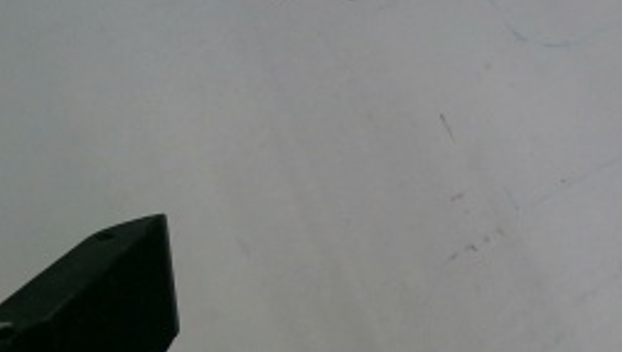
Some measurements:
Pixel (537, 291) appears at a camera distance of 26.6 cm.
From where the picture was taken, pixel (598, 279) is about 26.9 cm away.
From where the picture was taken, the sheet at pixel (362, 217) is about 27.3 cm away.
Measured from the camera, pixel (586, 168) is 28.6 cm away.
